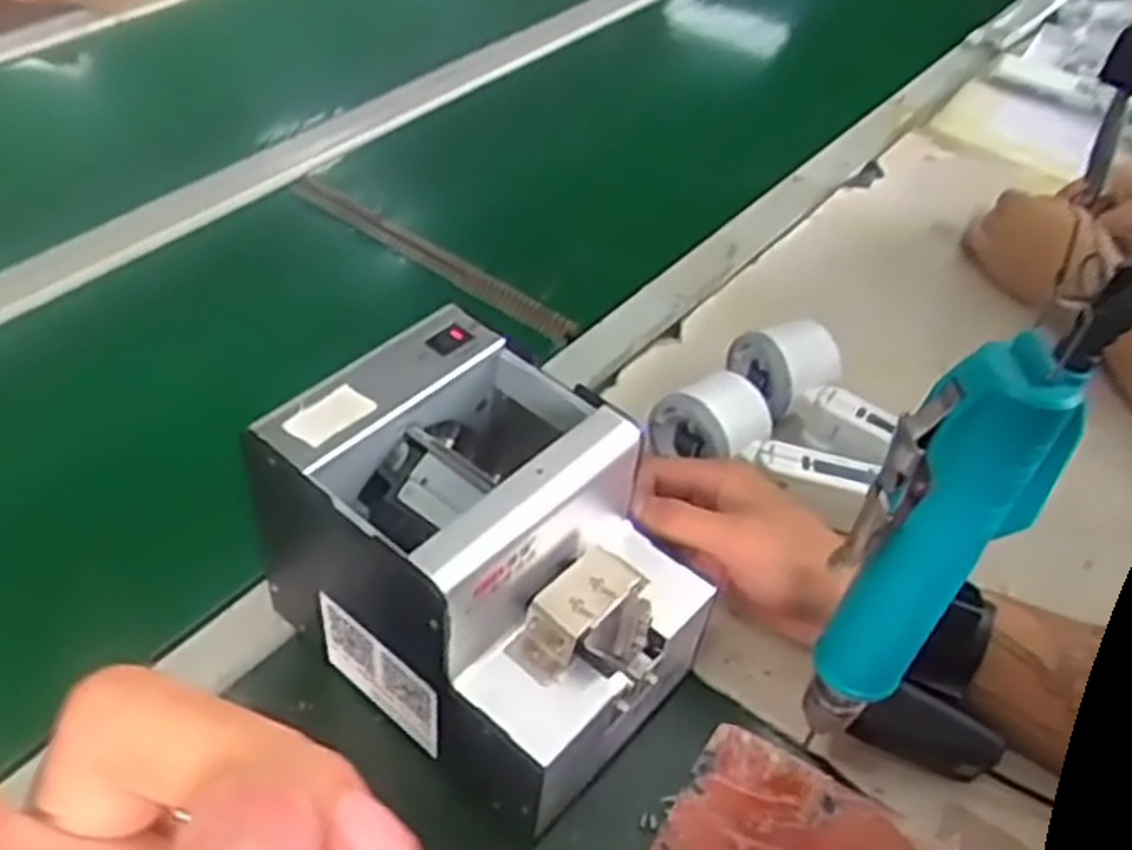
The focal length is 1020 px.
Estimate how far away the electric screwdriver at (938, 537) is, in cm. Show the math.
Edge pixels: (1052, 348), (811, 720)
Actual size across the line of sight ≈ 15.7 cm
Apparent size = sqrt((1052 - 811)^2 + (720 - 348)^2) = 443 px
Distance from the camera = focal length * actual size / apparent size = 1020 * 15.7 / 443 = 36.1 cm
